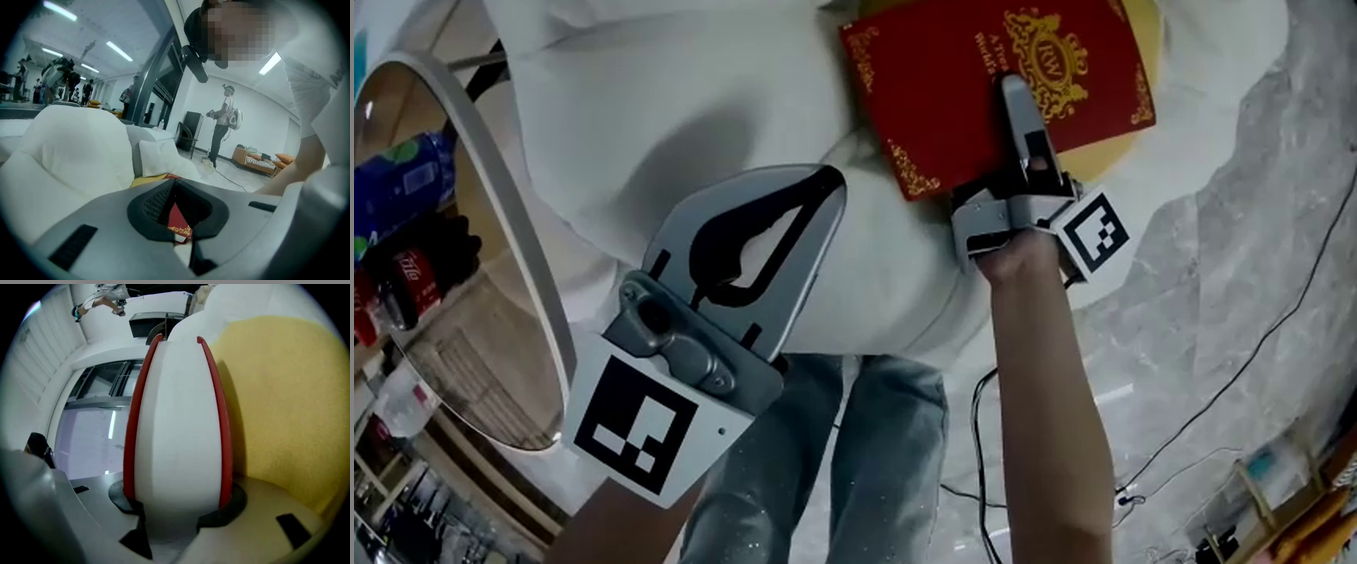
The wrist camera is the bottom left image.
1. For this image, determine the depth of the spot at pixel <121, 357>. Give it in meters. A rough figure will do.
Looks like 1.18 meters.
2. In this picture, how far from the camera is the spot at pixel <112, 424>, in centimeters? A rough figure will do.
Its depth is about 108 centimeters.
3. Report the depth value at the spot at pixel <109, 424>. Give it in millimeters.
That's 1072 millimeters.
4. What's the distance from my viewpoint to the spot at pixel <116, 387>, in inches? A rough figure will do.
I'd say 42 inches.
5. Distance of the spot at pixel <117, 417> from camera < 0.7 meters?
No
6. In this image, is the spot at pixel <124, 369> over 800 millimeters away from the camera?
Yes
